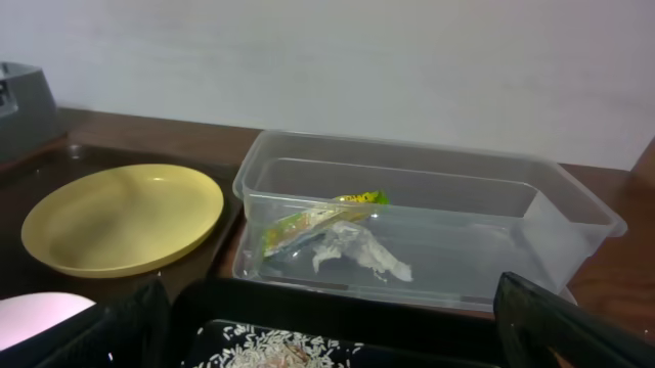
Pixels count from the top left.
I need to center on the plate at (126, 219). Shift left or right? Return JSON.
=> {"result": "left"}
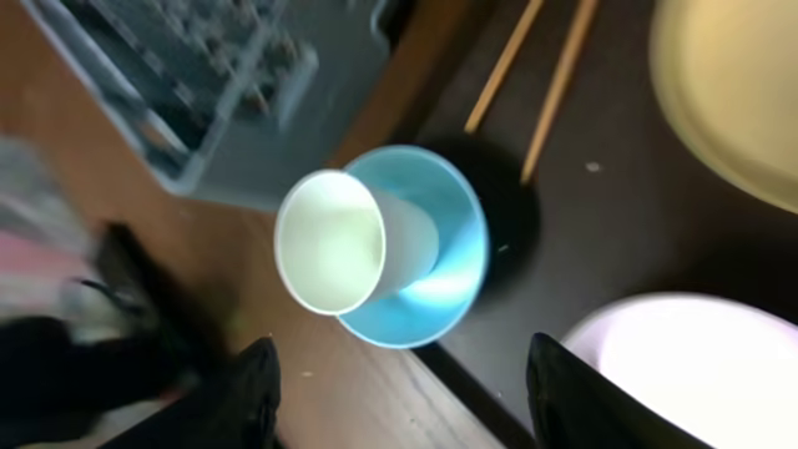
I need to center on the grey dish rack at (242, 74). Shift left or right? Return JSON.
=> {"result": "left"}
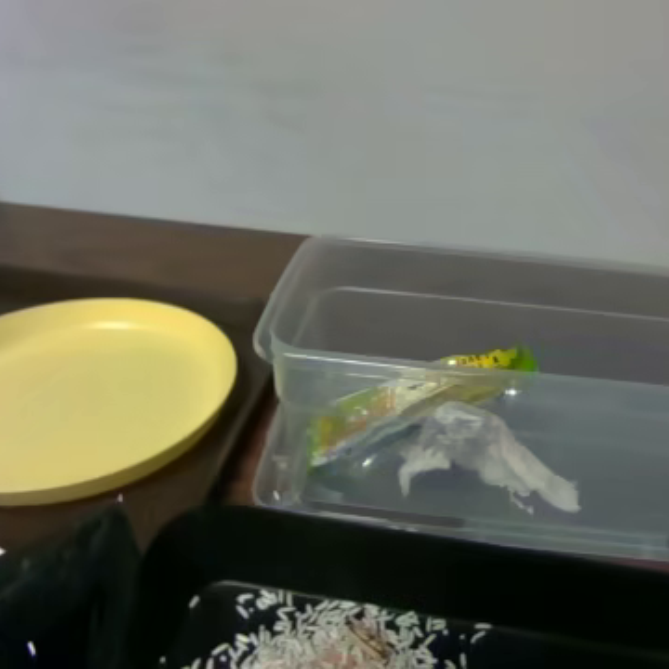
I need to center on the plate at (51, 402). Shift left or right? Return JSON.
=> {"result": "left"}
